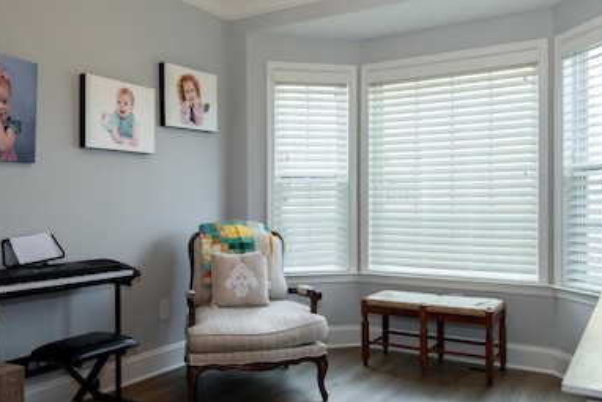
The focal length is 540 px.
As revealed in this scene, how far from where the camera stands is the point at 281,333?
3.08 meters

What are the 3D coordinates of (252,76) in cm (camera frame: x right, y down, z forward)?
(-39, -99, 439)

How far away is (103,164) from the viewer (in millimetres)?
3390

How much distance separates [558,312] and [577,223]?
2.10ft

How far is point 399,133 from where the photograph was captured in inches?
175

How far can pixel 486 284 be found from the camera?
400cm

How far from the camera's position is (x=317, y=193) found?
14.9 feet

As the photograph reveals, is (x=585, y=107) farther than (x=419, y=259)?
No

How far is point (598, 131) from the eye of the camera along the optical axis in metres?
3.49

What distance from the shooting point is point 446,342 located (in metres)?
4.07

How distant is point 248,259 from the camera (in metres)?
3.65

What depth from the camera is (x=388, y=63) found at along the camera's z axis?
4.45 metres

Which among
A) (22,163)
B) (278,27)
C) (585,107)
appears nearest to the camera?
(22,163)

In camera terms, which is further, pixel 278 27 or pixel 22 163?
pixel 278 27

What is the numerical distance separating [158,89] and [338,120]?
152 cm

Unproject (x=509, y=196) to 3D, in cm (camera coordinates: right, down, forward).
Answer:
(153, -3, 398)

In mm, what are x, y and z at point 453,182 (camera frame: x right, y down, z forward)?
(1179, -140, 4205)

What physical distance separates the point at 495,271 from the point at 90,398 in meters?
2.95

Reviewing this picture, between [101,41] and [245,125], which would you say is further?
[245,125]

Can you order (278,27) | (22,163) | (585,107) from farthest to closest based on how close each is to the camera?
(278,27) > (585,107) > (22,163)

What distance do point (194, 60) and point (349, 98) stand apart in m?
1.30

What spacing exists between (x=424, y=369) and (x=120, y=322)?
2033 millimetres

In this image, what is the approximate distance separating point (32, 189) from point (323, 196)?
7.55 ft
